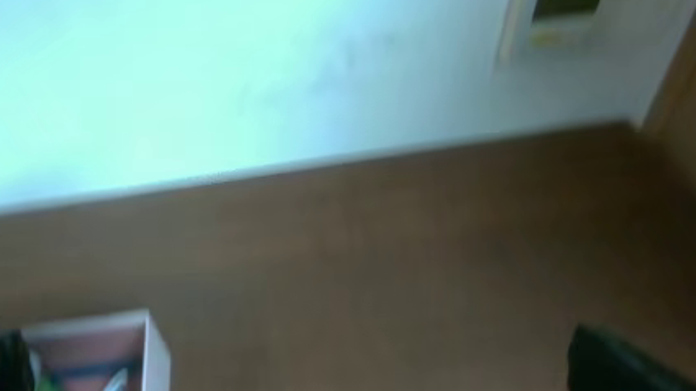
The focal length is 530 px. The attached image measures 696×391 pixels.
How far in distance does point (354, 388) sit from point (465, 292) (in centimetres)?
16.9

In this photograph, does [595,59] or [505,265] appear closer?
[505,265]

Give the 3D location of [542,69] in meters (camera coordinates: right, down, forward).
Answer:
(0.250, -0.165, 0.712)

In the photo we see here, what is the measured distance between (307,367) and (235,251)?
0.568ft

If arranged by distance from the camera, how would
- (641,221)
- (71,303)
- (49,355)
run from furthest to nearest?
(641,221) > (71,303) > (49,355)

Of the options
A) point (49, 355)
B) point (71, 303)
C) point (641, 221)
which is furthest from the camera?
point (641, 221)

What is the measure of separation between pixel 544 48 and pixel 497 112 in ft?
0.350

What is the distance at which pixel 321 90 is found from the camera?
66.0 cm

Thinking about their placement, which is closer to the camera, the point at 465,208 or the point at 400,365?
the point at 400,365

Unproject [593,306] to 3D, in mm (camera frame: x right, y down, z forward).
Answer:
(261, 118, 611)

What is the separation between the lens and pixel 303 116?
68.6cm

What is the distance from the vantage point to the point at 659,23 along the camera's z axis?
69.4 cm

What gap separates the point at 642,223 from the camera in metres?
0.690

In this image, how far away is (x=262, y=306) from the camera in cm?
60.2

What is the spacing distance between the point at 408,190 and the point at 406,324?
19.6 centimetres

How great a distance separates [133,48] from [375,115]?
31.8 centimetres

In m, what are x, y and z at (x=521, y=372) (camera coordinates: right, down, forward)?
(0.170, 0.174, 0.561)

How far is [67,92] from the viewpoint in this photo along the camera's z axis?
0.582m

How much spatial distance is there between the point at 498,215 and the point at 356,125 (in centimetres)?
21.4

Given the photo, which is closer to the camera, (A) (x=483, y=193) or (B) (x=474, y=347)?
(B) (x=474, y=347)

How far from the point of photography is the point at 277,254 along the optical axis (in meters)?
0.651

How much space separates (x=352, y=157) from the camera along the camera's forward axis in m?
0.761

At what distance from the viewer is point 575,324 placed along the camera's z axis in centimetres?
59.7
